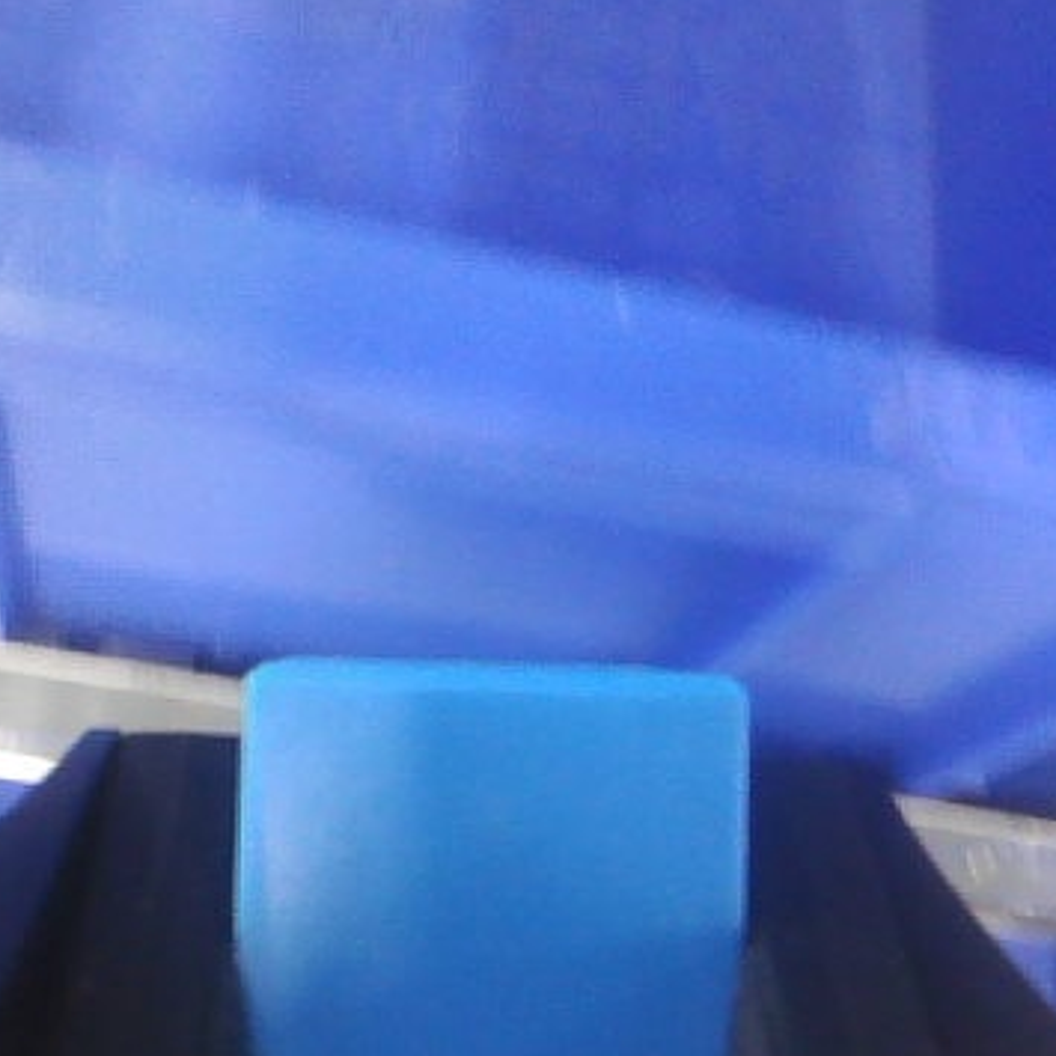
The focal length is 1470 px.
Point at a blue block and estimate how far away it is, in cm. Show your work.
Position in the image: (492, 858)
Opposite edges: (240, 927), (740, 941)
Size in the image = sqrt((740 - 240)^2 + (941 - 927)^2) = 500 px
Real size ≈ 3.3 cm
Distance from the camera = focal length * real size / size in the image = 1470 * 3.3 / 500 = 9.7 cm
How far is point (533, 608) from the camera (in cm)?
26.2
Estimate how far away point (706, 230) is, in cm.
39.9
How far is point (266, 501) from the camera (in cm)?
23.5
